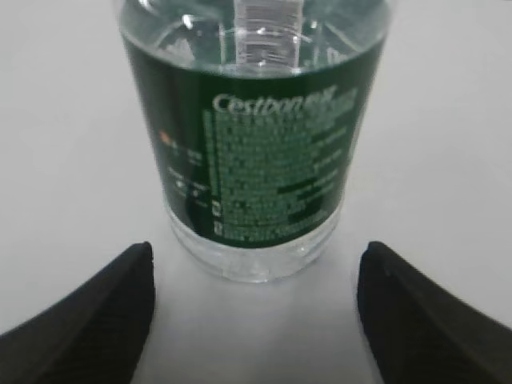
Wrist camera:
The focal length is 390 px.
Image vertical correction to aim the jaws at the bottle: up
